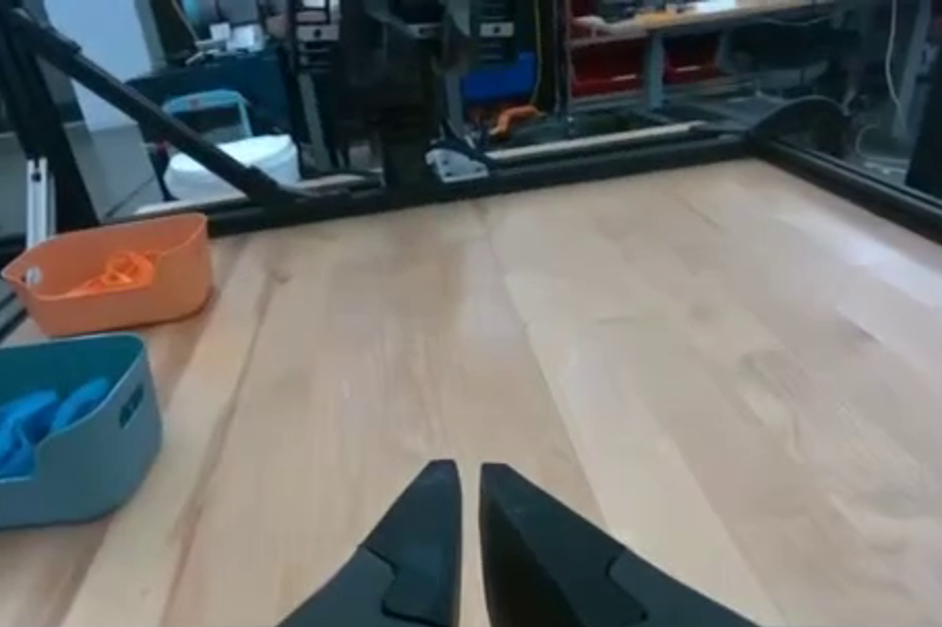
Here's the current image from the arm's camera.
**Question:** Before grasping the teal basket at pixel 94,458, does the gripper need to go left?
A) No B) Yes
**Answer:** B)

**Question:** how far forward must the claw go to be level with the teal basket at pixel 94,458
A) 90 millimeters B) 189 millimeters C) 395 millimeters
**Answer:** B)

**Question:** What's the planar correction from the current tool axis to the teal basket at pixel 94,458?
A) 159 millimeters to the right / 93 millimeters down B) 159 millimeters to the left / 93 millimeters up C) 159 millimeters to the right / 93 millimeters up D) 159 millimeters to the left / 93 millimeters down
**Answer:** D)

